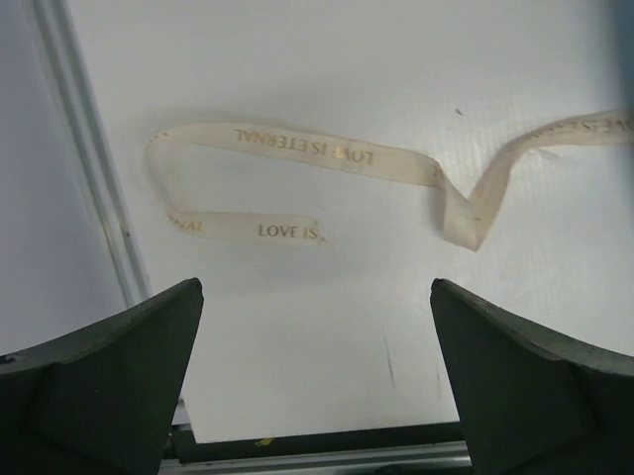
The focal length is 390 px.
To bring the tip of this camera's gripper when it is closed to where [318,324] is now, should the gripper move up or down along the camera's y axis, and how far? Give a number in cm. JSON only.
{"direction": "down", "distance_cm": 4.5}

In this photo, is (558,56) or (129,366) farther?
(558,56)

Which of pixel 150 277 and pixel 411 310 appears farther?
pixel 150 277

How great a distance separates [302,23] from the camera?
301 mm

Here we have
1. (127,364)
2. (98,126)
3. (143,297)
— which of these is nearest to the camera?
(127,364)

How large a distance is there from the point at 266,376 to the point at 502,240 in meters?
0.24

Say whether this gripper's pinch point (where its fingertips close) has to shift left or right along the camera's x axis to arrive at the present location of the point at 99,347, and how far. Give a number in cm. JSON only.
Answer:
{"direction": "left", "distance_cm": 4.6}

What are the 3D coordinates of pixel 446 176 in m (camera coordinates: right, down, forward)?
(0.101, -0.060, 0.312)

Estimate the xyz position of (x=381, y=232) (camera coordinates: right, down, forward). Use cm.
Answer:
(5.3, -1.8, 33.0)

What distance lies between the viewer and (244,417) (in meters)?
0.39

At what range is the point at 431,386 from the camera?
0.36m

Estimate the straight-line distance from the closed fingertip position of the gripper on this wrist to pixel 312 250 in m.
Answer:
0.19

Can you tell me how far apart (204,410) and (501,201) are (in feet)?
1.09

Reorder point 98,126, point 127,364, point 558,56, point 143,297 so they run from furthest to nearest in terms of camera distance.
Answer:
point 143,297 > point 98,126 > point 558,56 > point 127,364

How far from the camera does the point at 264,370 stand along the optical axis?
0.38 m

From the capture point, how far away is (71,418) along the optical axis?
0.08 meters

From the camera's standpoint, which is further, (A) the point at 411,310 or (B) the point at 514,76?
(A) the point at 411,310

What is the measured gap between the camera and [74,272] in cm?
38.6

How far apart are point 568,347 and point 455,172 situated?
24.7cm

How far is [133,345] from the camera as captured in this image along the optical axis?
0.10m

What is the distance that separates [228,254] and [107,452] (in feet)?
0.88

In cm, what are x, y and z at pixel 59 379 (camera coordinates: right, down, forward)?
(-4.6, 2.2, 7.3)

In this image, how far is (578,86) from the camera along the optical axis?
0.940ft

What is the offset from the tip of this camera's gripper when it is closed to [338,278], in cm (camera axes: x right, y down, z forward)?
(2.0, 0.4, 19.4)

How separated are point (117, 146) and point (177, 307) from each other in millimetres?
273

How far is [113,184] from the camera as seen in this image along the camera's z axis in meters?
0.36

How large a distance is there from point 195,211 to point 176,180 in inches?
1.19
